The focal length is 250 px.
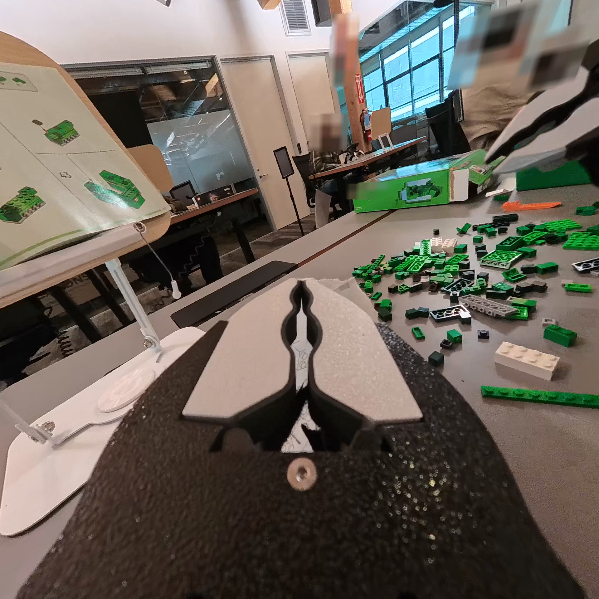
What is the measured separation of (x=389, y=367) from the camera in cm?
7.8

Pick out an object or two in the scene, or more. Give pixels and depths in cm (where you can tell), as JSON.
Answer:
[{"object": "white brick", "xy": [526, 361], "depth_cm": 18.0}, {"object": "white printed paper", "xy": [340, 287]}, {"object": "white stand", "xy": [97, 415], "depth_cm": 26.9}, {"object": "grey table", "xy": [549, 474], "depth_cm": 13.2}, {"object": "long green plate", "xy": [539, 396], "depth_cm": 16.3}, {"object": "open instruction booklet", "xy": [65, 162], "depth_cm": 25.1}]

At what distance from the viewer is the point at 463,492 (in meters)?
0.05

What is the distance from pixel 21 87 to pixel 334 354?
40.2 centimetres

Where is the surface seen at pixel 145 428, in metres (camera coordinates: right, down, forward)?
(-0.037, 0.031, 0.061)

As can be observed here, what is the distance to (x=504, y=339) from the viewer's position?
0.21 metres

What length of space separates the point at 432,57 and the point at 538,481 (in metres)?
6.82

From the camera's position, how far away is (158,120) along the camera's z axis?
3.18m

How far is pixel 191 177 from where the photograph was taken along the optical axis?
11.578ft

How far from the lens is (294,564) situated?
0.128 ft

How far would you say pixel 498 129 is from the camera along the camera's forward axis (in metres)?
1.51

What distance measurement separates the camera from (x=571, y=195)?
0.43 metres

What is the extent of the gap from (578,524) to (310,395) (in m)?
0.15

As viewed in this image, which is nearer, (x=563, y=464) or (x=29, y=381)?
(x=563, y=464)

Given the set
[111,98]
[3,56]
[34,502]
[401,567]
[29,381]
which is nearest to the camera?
[401,567]

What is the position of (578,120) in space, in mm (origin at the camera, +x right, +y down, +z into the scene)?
(250, -160, 225)

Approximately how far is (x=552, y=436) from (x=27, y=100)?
50.8 cm

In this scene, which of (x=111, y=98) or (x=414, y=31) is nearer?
(x=111, y=98)
